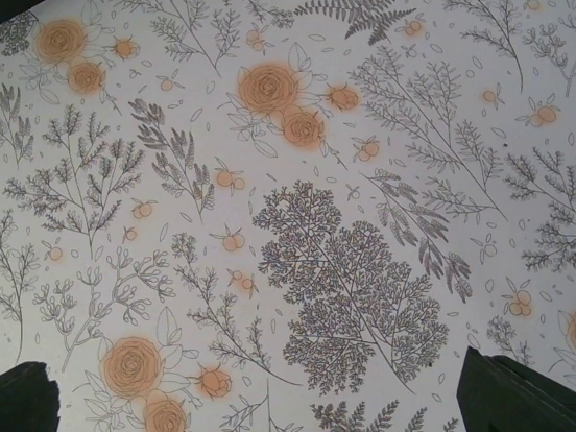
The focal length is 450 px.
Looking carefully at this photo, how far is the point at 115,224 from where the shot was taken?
0.310 metres

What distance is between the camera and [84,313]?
294 mm

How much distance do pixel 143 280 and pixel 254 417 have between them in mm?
116

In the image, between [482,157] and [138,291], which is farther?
[482,157]

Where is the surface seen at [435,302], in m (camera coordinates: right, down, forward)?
(0.097, 0.057, 0.302)

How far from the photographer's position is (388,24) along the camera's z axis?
1.165 feet

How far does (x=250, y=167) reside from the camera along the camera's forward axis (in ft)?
1.059

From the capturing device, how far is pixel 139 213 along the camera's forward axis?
1.026 feet

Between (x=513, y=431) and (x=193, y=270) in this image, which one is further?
(x=193, y=270)

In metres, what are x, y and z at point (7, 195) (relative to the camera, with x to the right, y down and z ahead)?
(-0.205, -0.015, 0.314)

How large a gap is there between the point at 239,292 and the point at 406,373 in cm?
12.0

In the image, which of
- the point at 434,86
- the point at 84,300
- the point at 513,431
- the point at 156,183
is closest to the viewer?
the point at 513,431

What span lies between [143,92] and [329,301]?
20.7 centimetres

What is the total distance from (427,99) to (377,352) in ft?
0.609

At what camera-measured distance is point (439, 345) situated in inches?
11.59

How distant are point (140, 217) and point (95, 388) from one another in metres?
0.118

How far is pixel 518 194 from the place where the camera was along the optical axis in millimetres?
322

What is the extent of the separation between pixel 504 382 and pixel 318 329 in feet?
0.707

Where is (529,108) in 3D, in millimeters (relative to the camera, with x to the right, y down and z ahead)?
(175, -79, 339)

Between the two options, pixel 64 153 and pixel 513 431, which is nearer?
pixel 513 431

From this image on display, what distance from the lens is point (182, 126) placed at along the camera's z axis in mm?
330

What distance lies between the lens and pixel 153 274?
11.88 inches

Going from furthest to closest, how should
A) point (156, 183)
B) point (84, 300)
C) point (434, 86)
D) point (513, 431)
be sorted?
point (434, 86), point (156, 183), point (84, 300), point (513, 431)
